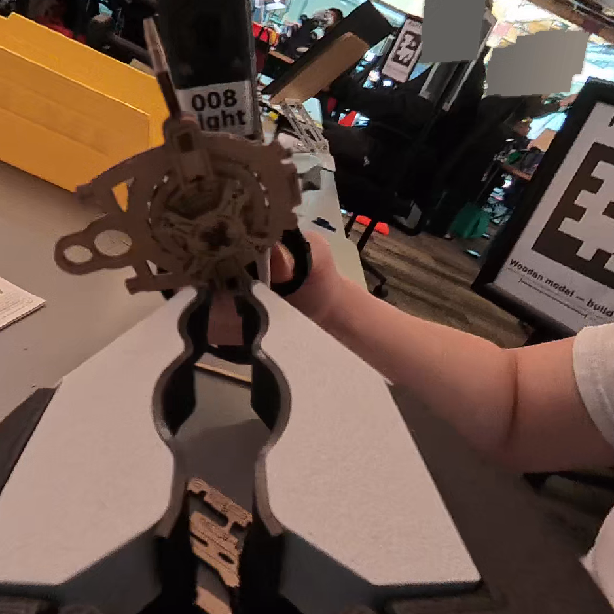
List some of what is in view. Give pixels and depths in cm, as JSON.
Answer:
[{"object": "long yellow plastic bin", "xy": [2, 92], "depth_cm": 45.1}]

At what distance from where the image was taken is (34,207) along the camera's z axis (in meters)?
0.438

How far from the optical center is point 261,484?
0.075 m

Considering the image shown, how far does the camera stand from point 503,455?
457 millimetres

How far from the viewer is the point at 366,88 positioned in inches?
80.42

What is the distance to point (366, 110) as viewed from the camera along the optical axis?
6.838 feet

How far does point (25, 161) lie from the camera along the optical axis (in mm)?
483

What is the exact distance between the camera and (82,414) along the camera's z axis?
8.4cm
